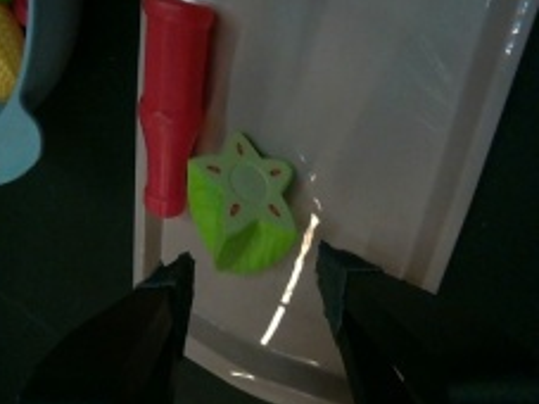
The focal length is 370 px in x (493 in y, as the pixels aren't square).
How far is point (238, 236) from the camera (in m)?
0.157
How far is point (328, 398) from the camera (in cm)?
19.2
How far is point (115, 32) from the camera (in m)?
0.182
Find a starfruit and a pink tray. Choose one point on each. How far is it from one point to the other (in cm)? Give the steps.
Starfruit: pixel (248, 200), depth: about 15.8 cm
Pink tray: pixel (404, 134), depth: about 15.3 cm
Difference across the image: about 6.8 cm
Depth difference = 15.8 - 15.3 = 0.5 cm
Distance = sqrt(difference across the image^2 + depth difference^2) = sqrt(6.8^2 + 0.5^2) = 6.8 cm
